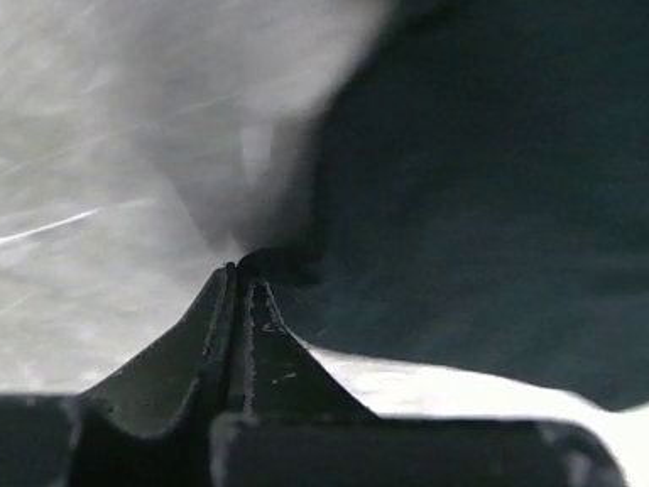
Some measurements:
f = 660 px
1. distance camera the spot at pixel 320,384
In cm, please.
8.6 centimetres
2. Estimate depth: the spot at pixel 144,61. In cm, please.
10.9 centimetres
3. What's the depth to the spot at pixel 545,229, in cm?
16.0 centimetres
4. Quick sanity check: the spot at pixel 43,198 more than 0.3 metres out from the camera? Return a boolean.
false
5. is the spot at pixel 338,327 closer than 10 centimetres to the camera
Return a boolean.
false
